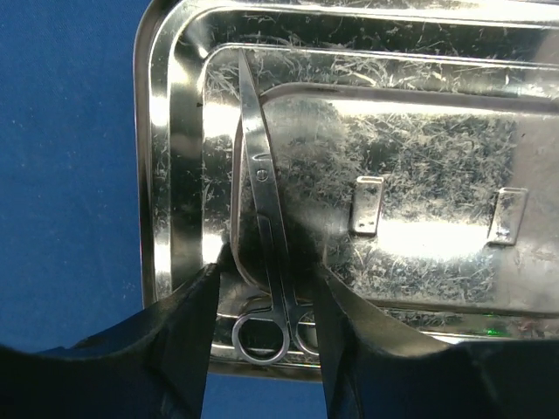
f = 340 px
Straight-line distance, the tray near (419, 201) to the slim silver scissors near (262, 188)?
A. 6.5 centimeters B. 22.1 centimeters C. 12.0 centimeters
A
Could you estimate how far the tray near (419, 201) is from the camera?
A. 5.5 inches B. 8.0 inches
A
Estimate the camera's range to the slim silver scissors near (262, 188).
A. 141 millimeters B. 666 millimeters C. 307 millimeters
A
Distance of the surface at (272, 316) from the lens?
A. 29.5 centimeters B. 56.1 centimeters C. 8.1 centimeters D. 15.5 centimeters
D
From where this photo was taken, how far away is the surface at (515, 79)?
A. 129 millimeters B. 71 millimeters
A
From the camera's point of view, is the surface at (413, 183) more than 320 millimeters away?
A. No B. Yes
A
